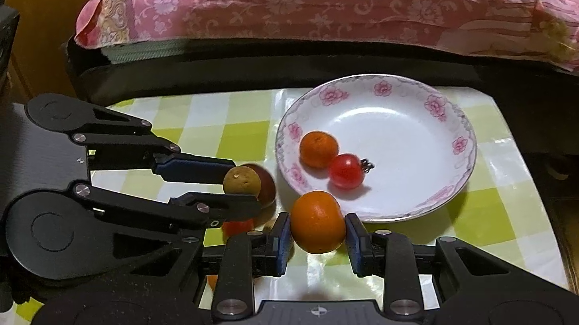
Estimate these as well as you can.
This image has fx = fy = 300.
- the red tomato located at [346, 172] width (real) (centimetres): 2.9
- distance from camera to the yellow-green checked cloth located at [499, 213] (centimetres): 22.2
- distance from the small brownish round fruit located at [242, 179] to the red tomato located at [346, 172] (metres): 0.092
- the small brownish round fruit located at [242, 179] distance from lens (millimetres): 177
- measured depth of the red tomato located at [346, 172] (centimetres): 23.8
